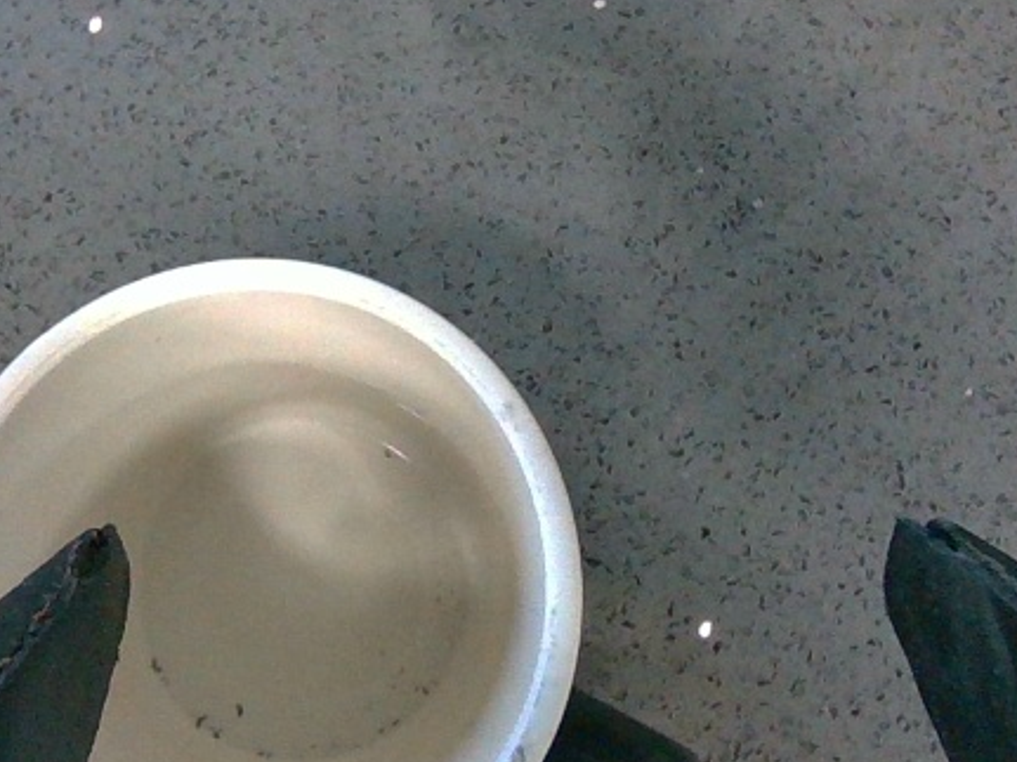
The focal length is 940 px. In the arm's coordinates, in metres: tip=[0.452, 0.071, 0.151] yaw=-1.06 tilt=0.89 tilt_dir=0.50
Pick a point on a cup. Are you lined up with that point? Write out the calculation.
Cup: at (239, 581)
Spot straight below the gripper: (426, 620)
Error right in the image ≈ -0.043 m
Error up in the image ≈ 0.008 m
Image right, in the arm's axes = (cos(yaw), sin(yaw)) = (cos(-1.06), sin(-1.06)) = (0.489, -0.872)
Image up, in the arm's axes = (-sin(yaw), cos(yaw)) = (0.872, 0.489)
Move = error right × image right + error up × image up = -0.043 × (0.489, -0.872) + 0.008 × (0.872, 0.489) = (-0.014, 0.041) m
Goal = tip + move = (0.452, 0.071) + (-0.014, 0.041) = (0.438, 0.112) m
Distance to move = √((-0.014)² + 0.041²) = 0.043 m
Lined up (within 0.02 m)? 0.043 ≥ 0.02, so no
